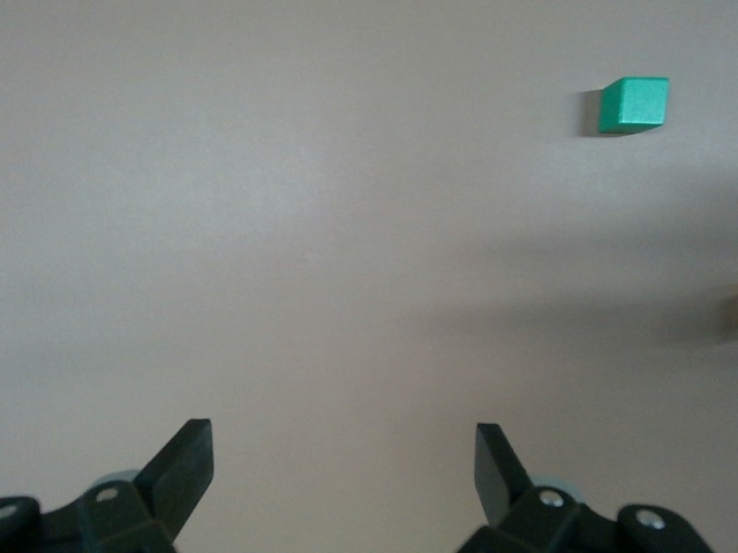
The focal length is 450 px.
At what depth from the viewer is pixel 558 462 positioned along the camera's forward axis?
590 millimetres

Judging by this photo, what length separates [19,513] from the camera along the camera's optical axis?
0.10 m

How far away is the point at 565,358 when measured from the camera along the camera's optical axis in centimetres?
57.0

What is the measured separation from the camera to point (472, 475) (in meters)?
0.60

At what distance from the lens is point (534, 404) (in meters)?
0.58

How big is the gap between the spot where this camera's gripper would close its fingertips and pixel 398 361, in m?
0.42

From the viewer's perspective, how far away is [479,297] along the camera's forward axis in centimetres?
56.3

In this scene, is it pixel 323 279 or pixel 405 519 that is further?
pixel 405 519

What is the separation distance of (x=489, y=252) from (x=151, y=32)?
48.6 centimetres

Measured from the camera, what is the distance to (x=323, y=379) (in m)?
0.58

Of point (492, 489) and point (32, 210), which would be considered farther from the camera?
point (32, 210)

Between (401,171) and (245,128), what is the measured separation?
0.20 meters

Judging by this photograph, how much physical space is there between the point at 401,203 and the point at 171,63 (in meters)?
0.32

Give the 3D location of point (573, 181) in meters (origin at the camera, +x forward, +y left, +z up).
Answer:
(0.538, -0.244, 0.121)

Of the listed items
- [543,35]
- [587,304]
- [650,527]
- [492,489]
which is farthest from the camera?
[587,304]

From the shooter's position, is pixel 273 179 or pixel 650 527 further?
pixel 273 179

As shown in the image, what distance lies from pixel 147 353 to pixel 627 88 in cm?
65.7

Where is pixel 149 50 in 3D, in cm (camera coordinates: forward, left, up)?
(53.2, 26.8, 27.8)

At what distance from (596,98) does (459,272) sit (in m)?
0.26

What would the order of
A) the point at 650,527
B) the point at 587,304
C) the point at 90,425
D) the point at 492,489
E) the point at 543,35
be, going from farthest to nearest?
the point at 90,425 → the point at 587,304 → the point at 543,35 → the point at 492,489 → the point at 650,527

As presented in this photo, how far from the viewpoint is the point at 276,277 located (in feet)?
1.86

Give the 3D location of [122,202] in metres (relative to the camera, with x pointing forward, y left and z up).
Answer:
(0.560, 0.315, 0.100)

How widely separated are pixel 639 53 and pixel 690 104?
85 mm

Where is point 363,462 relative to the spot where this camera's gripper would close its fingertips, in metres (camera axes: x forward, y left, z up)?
(0.436, 0.001, -0.182)

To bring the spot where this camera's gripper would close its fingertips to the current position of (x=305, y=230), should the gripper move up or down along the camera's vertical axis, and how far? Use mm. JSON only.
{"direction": "up", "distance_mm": 125}

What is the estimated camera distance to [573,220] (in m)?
0.55

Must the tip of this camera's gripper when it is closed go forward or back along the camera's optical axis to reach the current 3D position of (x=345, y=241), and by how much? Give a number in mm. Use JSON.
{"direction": "forward", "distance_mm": 394}
